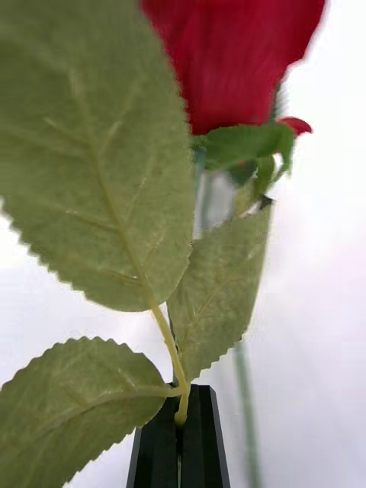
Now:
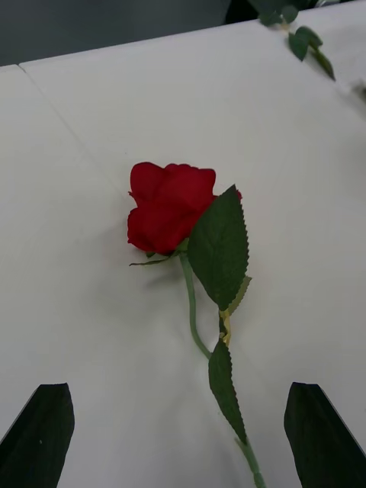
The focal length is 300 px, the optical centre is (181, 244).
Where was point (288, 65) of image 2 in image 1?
out of view
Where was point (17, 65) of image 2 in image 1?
out of view
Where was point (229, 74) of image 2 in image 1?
out of view
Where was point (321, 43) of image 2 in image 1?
out of view
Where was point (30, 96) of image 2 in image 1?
out of view
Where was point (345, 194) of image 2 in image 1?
out of view
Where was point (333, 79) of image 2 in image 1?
out of view
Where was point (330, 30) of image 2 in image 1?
out of view
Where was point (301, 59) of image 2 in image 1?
out of view
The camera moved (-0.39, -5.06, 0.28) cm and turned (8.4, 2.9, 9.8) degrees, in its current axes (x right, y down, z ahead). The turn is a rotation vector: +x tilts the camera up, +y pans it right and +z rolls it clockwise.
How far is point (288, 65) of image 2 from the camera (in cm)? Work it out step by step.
In image 1: out of view, so can't triangulate
Depth by eye ≈ 44.6 cm
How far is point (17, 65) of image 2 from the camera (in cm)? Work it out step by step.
In image 1: out of view, so can't triangulate
Depth by eye ≈ 29.1 cm
